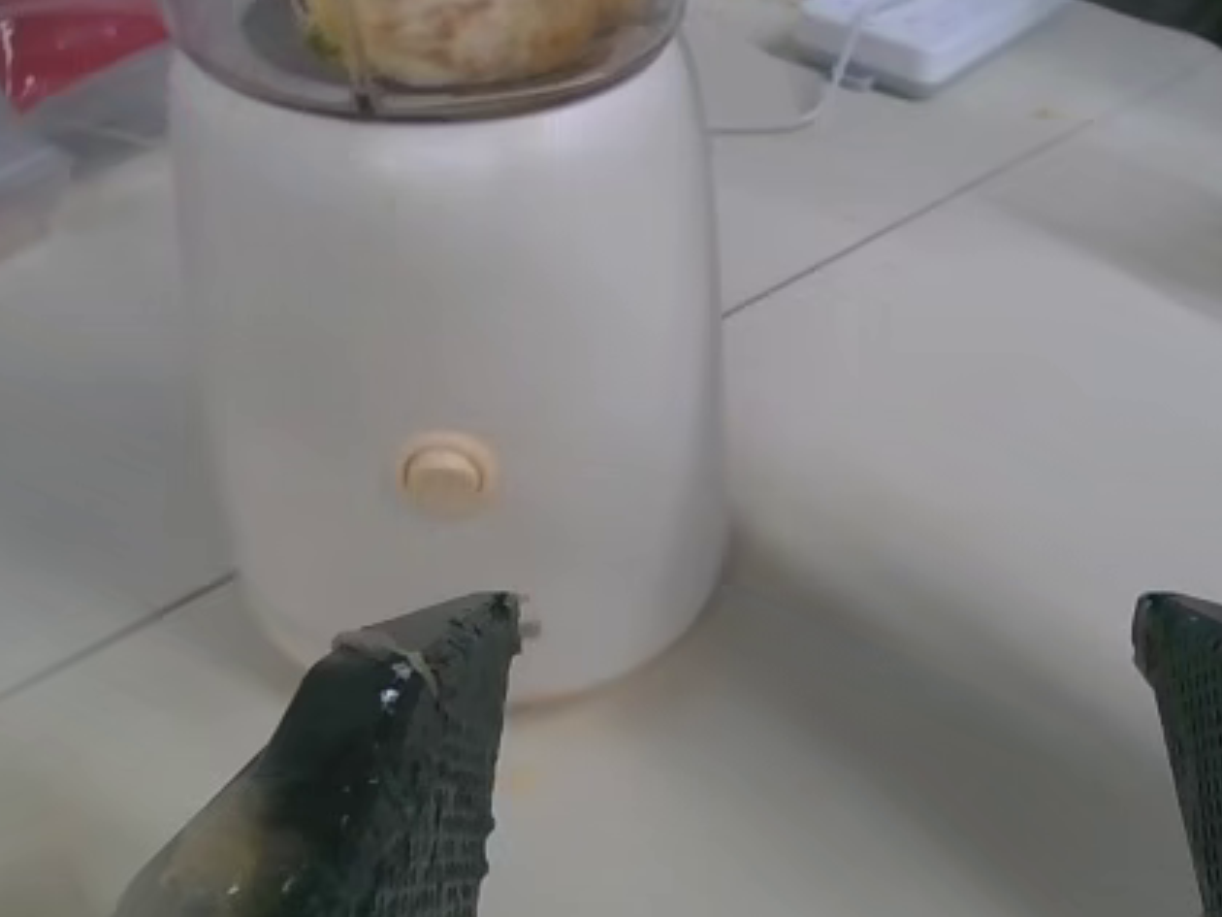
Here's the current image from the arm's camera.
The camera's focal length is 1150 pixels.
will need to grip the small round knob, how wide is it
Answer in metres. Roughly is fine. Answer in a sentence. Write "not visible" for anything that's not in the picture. The estimated width of the small round knob is 0.02 m.
